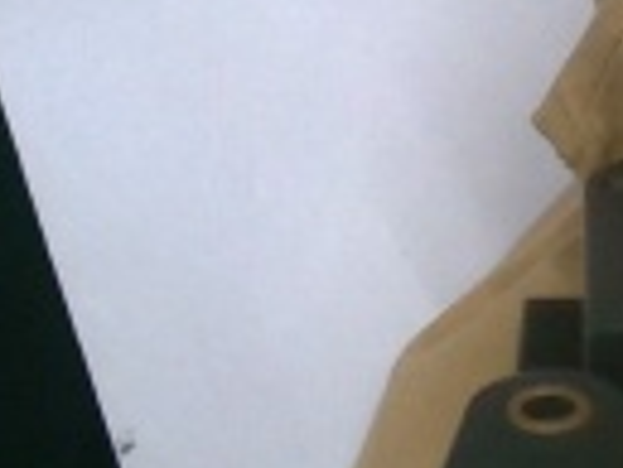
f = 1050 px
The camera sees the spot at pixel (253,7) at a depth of 21.4 centimetres.
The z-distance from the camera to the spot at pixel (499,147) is 18.0 centimetres.
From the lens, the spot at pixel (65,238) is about 20.1 centimetres away.
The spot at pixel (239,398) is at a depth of 17.4 centimetres.
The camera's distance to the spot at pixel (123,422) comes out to 18.0 centimetres.
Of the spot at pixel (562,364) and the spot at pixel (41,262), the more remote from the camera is the spot at pixel (41,262).
